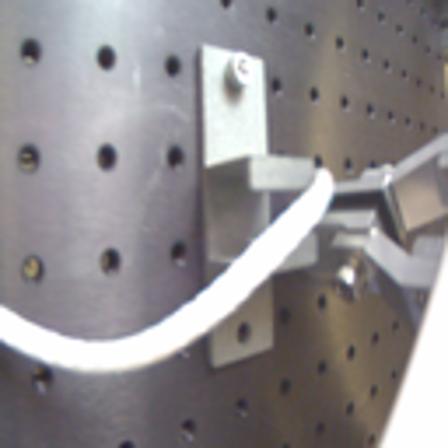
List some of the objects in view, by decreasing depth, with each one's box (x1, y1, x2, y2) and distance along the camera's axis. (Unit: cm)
1. metal screw: [228, 52, 252, 91], 13.8 cm
2. silver metal bracket: [200, 46, 318, 368], 11.4 cm

